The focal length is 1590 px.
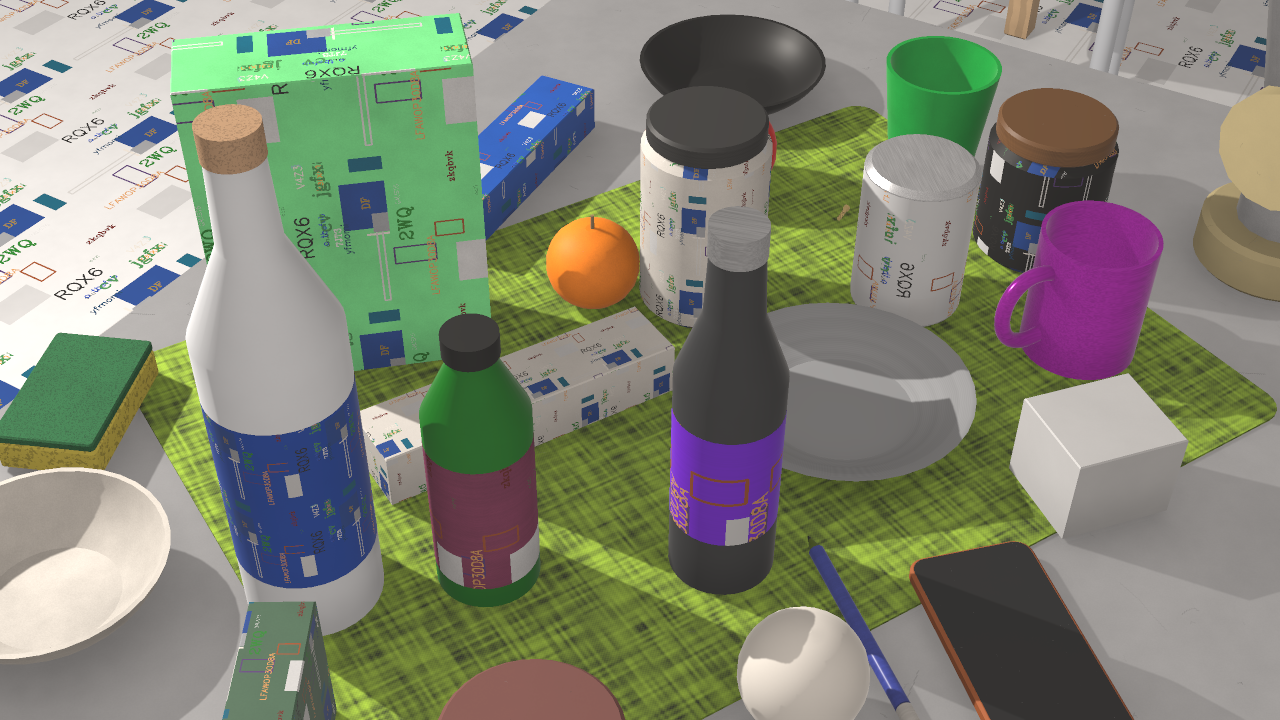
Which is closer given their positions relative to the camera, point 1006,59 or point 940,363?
point 940,363

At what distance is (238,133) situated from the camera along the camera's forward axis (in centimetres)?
68.2

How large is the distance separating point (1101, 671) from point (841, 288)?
0.351m

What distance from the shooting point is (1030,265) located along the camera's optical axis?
1092mm

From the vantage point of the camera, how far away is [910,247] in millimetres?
1011

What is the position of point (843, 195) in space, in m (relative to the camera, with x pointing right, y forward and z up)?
(0.151, 1.175, 0.122)

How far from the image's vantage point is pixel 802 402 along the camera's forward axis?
99.6 centimetres

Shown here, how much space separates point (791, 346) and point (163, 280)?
5.027 ft

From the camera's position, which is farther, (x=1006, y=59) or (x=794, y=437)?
(x=1006, y=59)

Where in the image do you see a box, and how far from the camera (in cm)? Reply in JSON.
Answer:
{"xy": [1096, 455], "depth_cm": 88.4}

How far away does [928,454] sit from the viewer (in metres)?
0.941

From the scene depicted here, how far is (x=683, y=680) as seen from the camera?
0.836 metres

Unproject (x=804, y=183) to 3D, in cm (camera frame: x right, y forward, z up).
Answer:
(12.3, 118.7, 13.2)

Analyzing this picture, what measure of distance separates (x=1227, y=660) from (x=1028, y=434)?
165 mm

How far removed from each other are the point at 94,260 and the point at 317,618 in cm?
175.1

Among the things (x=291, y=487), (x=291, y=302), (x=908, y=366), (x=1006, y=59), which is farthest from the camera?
(x=1006, y=59)

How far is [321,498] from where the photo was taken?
795 mm

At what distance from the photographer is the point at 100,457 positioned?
3.092ft
